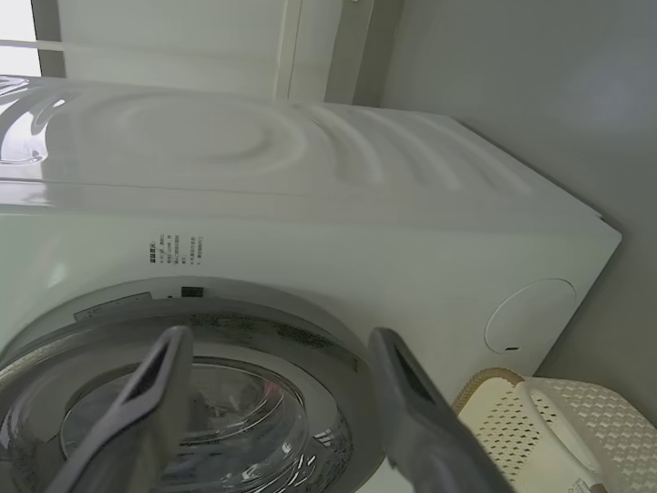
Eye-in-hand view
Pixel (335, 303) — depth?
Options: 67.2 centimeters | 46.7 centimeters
46.7 centimeters
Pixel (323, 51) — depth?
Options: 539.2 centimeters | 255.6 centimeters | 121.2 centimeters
121.2 centimeters
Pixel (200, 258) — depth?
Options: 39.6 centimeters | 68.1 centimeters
39.6 centimeters
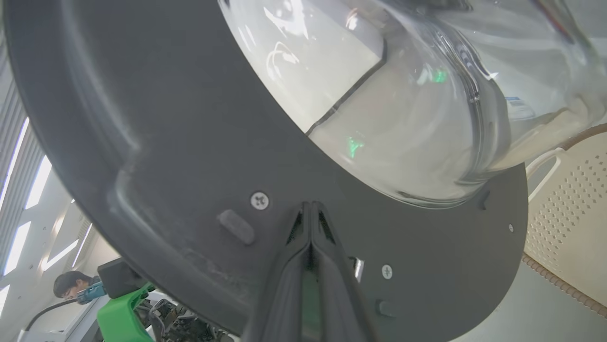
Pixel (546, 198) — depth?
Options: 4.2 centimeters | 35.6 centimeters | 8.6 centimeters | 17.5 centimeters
35.6 centimeters
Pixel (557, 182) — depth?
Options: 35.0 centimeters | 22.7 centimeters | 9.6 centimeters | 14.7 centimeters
35.0 centimeters
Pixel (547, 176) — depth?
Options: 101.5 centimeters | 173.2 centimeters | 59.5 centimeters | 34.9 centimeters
34.9 centimeters
